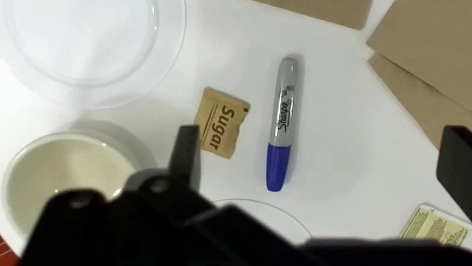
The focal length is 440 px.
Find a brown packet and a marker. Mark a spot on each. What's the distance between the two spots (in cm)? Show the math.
Brown packet: at (222, 112), depth ≈ 43.0 cm
Marker: at (281, 136), depth ≈ 42.1 cm
Offset across the image ≈ 6.1 cm
Depth offset = 43.0 − 42.1 = 0.9 cm
Total distance = √(offset across the image² + depth offset²) = √(6.1² + 0.9²) = 6.2 cm
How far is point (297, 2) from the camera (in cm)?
39.8
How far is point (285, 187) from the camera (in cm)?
45.9
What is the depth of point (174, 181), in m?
0.119
